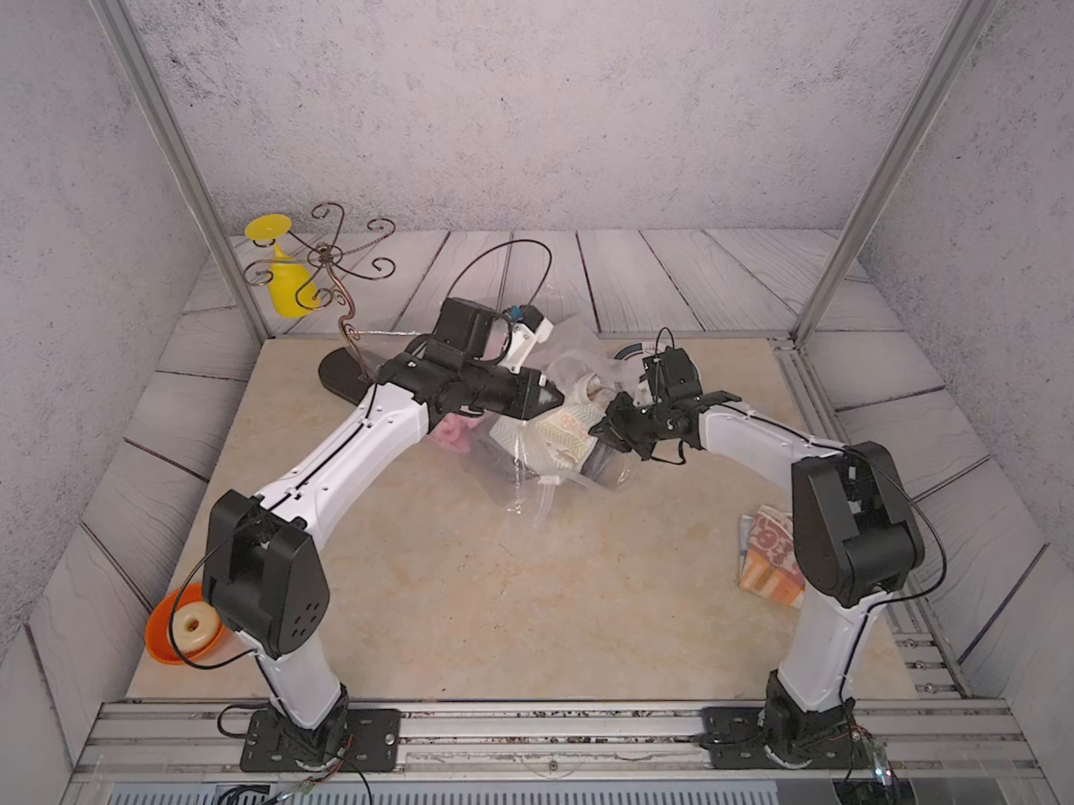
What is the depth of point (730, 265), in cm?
114.6
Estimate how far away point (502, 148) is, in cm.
96.0
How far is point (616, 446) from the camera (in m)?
0.90
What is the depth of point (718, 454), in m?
0.69
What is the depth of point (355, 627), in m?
0.85
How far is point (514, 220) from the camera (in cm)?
106.9
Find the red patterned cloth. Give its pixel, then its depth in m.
(767, 566), 0.872 m
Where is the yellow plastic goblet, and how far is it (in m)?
(294, 290), 0.850 m
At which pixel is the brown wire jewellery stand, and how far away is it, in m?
(320, 290), 0.857 m
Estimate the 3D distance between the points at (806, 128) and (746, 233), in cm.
20.8
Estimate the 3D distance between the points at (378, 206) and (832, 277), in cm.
89.3
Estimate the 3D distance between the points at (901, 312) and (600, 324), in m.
0.55
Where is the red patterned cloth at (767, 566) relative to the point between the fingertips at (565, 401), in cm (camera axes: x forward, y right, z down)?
8.2, 32.1, 25.7
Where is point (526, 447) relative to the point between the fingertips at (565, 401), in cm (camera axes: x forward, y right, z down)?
4.0, -5.3, 7.0
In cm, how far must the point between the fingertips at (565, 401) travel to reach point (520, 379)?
10.3
